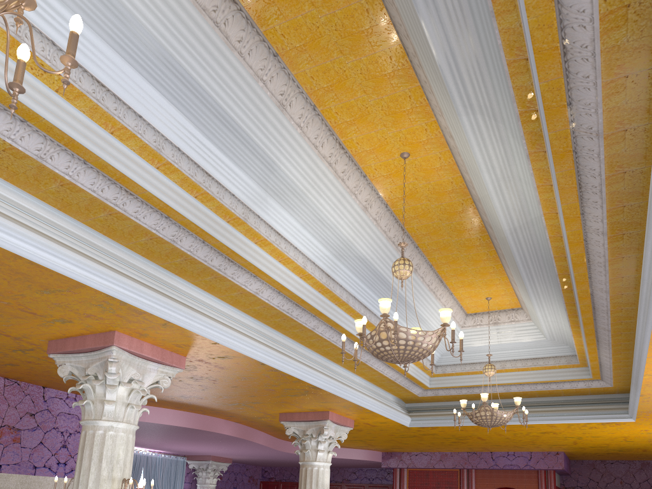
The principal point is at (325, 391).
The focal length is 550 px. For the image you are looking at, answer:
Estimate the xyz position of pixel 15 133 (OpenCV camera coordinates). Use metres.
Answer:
(-1.98, -1.65, 3.49)

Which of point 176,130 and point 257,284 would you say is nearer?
point 176,130

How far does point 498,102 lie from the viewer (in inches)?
150

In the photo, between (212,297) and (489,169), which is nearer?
(489,169)

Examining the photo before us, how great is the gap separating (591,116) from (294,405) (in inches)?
267

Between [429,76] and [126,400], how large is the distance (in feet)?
13.9

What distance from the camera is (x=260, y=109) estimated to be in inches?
169

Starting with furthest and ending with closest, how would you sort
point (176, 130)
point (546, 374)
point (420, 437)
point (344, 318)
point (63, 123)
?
point (420, 437) → point (546, 374) → point (344, 318) → point (176, 130) → point (63, 123)

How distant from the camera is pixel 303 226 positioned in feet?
18.6

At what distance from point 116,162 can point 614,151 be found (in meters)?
3.32

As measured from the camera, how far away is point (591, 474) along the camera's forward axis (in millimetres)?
15641

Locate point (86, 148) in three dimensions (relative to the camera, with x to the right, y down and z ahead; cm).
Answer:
(-163, -164, 370)

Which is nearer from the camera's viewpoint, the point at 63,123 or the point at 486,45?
the point at 486,45

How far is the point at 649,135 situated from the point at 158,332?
439 cm

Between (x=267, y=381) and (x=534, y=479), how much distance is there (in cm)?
976

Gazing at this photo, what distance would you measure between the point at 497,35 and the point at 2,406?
26.2 ft

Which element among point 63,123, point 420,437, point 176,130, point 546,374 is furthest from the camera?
point 420,437

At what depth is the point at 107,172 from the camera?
396 cm

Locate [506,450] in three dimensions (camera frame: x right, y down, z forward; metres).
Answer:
(4.74, 1.56, 14.33)

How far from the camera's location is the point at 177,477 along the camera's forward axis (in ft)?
54.6

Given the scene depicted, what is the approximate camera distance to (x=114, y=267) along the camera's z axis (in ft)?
15.2

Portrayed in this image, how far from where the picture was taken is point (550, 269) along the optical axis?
6227 millimetres

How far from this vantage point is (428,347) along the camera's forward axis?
15.4ft
